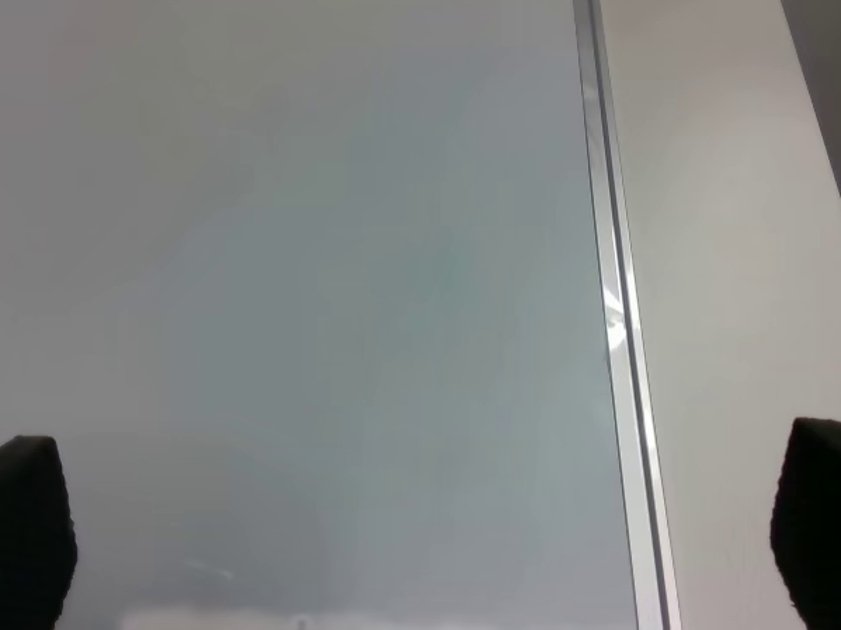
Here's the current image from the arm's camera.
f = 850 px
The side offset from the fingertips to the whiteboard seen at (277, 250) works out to 6.2 centimeters to the left.
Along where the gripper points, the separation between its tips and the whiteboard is 32.4 centimeters.
